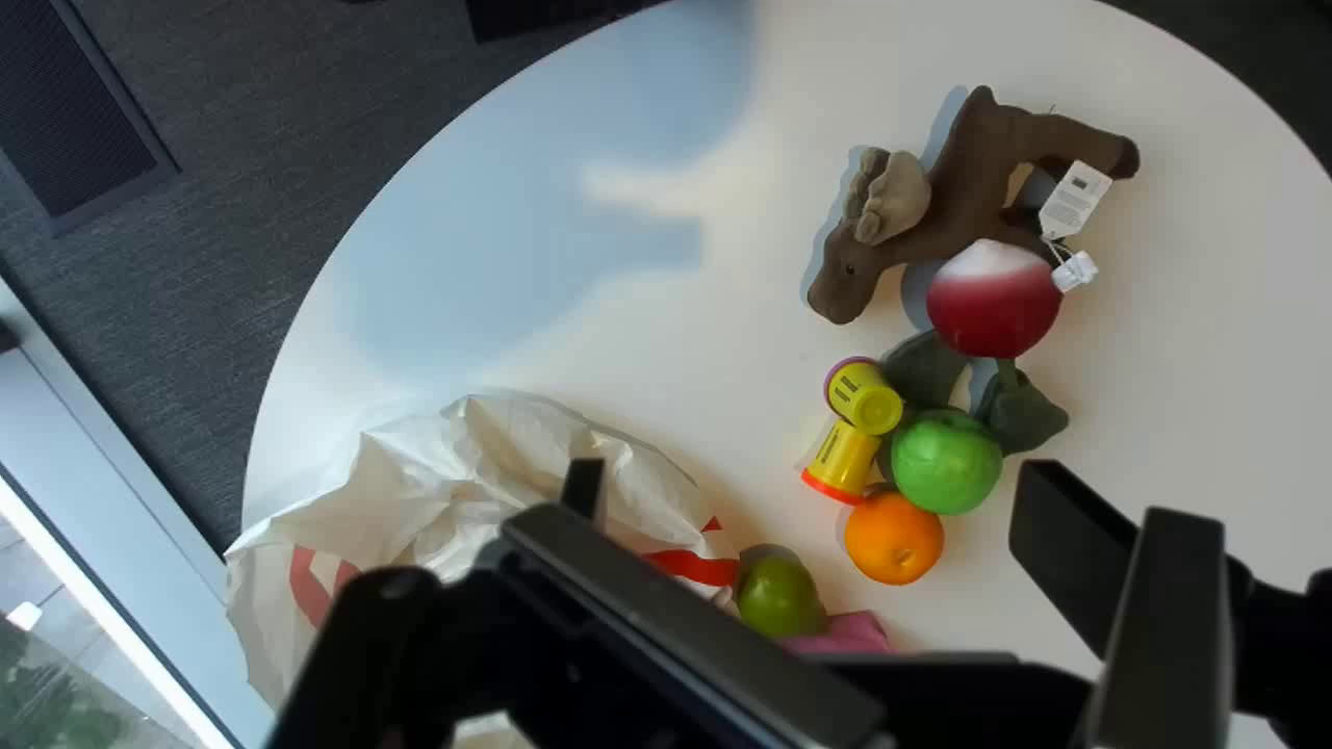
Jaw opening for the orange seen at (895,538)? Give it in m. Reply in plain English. That'd be about 0.072 m.
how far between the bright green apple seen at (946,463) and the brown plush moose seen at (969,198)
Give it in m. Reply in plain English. 0.183 m or so.
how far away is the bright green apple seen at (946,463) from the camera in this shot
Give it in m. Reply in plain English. It's about 0.541 m away.
